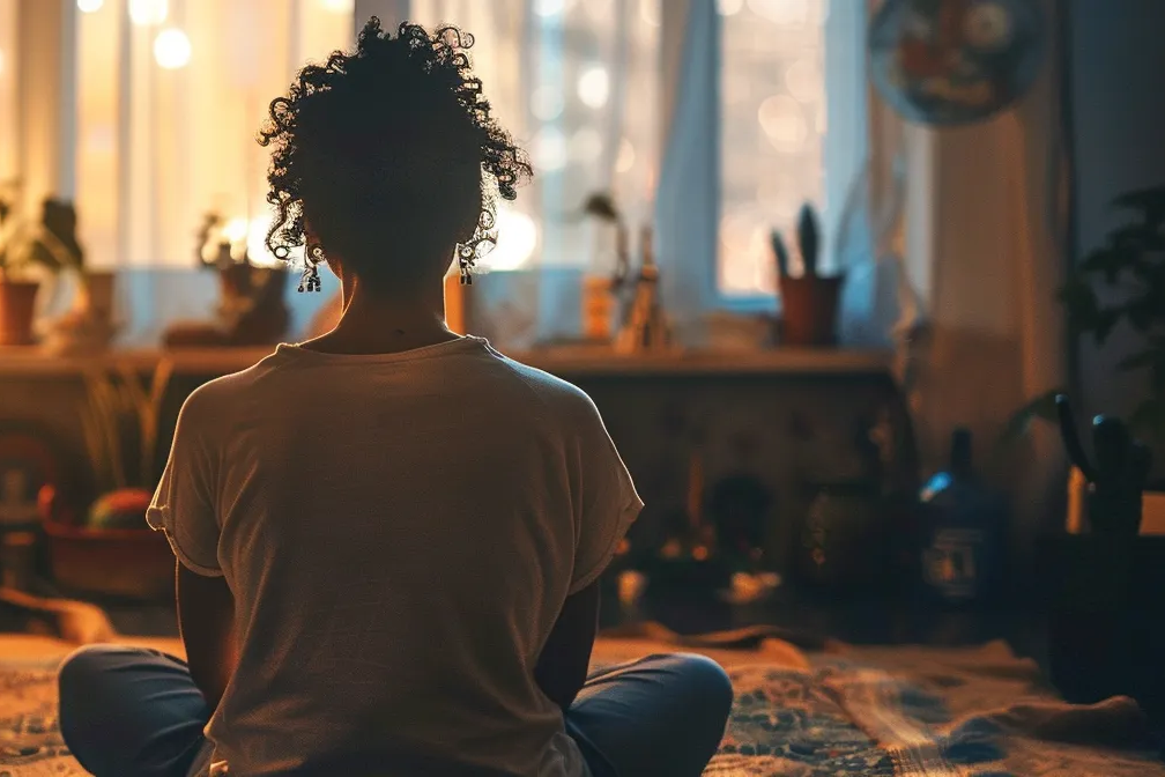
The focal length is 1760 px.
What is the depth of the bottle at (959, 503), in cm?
331.8
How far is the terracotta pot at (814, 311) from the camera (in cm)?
361.3
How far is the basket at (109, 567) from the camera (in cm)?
329.5
